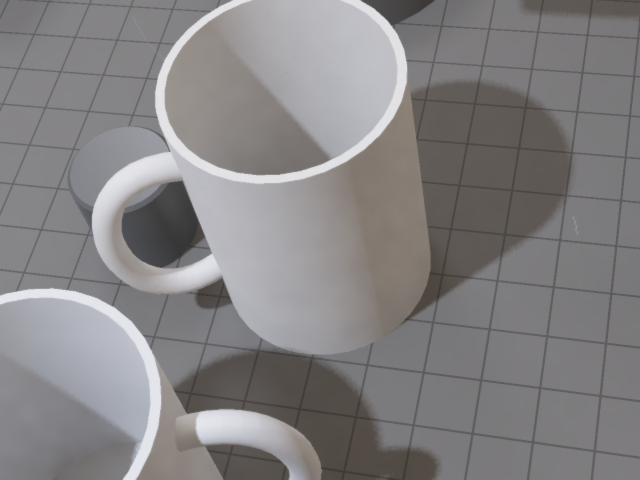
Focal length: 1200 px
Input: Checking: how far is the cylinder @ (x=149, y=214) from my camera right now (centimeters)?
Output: 45.9 centimeters
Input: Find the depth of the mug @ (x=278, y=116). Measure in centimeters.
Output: 45.7 centimeters
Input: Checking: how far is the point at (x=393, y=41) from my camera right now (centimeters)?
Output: 38.7 centimeters
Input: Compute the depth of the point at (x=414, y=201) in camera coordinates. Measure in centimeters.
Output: 41.7 centimeters
